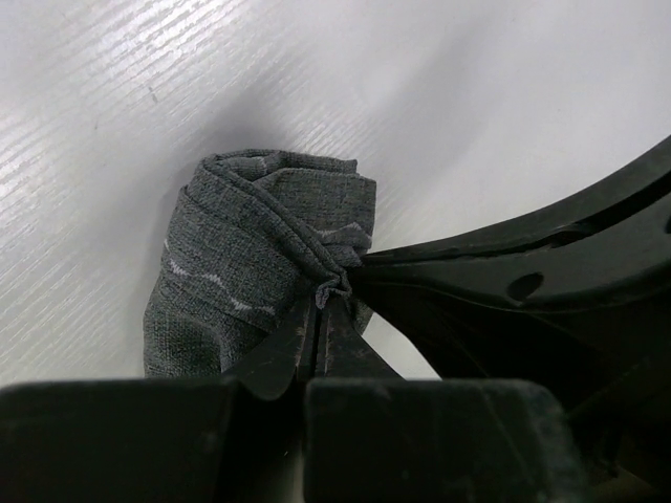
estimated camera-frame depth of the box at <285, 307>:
not visible
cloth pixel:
<261, 252>
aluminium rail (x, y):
not found
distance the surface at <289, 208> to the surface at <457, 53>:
12 cm
